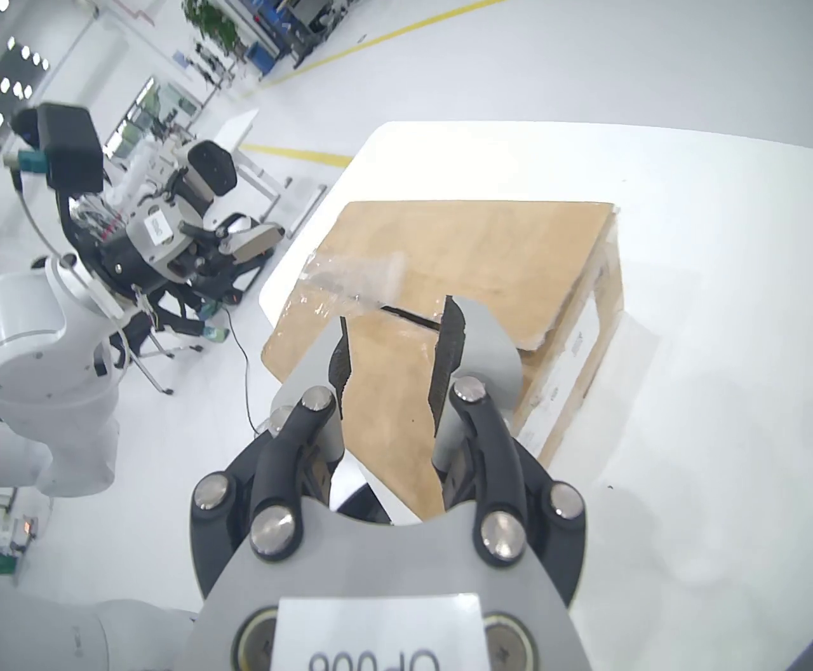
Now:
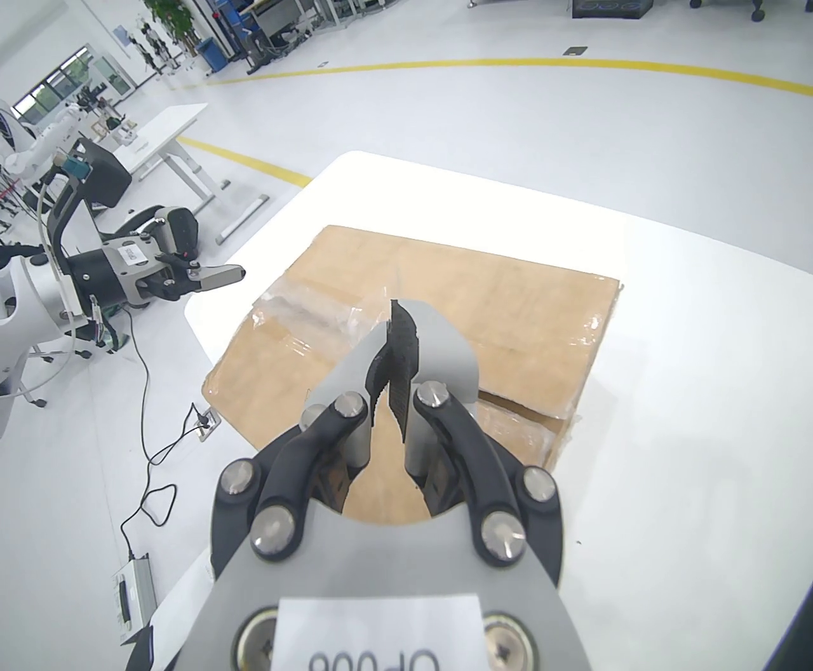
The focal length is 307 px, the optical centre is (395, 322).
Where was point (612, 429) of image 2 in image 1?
[650, 372]
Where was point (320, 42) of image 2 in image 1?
[356, 16]
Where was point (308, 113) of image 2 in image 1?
[352, 94]
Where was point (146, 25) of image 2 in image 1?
[198, 44]
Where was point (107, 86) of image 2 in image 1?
[177, 111]
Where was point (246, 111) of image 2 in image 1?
[297, 106]
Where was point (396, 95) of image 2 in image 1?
[435, 53]
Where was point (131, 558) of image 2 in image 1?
hidden
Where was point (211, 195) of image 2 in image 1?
[277, 195]
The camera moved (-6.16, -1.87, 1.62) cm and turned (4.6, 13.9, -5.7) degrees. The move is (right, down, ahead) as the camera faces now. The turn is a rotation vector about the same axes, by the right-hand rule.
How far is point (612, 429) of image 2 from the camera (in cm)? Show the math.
In image 1: (650, 372)
Lens distortion: too large to triangulate
Depth by eye ≈ 30.0 cm
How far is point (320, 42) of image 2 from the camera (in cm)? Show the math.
In image 1: (356, 16)
Lens distortion: too large to triangulate
Depth by eye ≈ 383.2 cm
